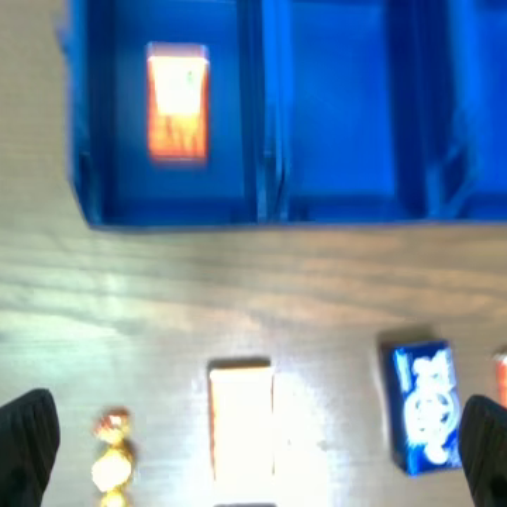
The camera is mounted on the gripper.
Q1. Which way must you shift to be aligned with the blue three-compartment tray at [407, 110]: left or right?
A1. right

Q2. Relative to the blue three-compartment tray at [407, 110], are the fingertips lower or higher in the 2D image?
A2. lower

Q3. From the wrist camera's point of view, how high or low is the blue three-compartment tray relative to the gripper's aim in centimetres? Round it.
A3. up: 3 centimetres

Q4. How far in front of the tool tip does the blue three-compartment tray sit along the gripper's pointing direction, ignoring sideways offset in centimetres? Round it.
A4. 23 centimetres

